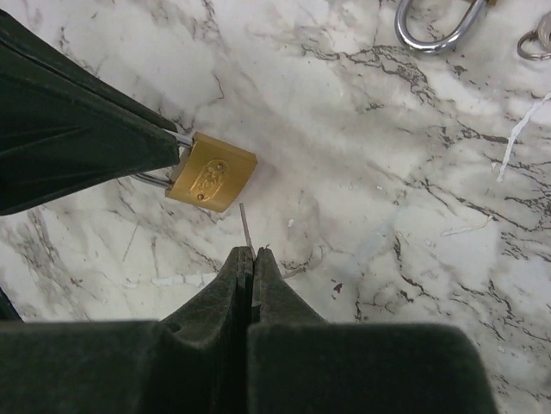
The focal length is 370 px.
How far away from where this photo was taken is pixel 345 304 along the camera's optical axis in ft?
0.580

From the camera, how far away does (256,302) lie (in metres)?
0.091

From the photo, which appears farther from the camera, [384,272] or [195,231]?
[195,231]

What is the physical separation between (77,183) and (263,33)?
117 millimetres

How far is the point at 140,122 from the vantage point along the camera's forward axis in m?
0.148

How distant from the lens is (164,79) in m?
0.225

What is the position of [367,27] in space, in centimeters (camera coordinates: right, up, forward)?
(4.1, 8.1, 16.9)

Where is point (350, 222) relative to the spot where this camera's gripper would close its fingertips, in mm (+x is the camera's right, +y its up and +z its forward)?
(43, 12, 26)

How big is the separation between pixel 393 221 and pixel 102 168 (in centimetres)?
12.7

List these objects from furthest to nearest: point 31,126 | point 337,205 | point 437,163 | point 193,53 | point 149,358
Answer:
point 193,53, point 337,205, point 437,163, point 31,126, point 149,358

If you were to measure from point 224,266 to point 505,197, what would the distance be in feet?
0.367

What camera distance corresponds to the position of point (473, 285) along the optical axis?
15.2 cm

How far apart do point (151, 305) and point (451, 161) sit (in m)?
0.190

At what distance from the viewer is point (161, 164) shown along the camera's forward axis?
0.522ft

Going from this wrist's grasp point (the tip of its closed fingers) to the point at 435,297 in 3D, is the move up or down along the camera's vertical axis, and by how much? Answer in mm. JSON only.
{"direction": "down", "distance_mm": 18}

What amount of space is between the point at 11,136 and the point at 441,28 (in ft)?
0.569

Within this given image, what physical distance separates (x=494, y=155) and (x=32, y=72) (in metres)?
0.171

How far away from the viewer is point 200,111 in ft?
0.699

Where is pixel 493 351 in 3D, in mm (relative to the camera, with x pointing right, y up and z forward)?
(87, -58, 149)

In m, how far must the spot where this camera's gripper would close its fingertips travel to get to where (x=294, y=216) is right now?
0.045

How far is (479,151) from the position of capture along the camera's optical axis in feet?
0.492

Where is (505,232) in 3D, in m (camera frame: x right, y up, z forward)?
(0.090, -0.010, 0.146)

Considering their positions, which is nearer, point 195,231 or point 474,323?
point 474,323

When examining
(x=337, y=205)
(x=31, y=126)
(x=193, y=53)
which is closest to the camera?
(x=31, y=126)

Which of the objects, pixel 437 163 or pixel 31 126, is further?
pixel 437 163

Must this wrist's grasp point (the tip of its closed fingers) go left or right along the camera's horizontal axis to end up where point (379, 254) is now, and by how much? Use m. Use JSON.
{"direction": "right", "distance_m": 0.055}

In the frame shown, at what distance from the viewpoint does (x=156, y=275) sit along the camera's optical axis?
23.3 centimetres
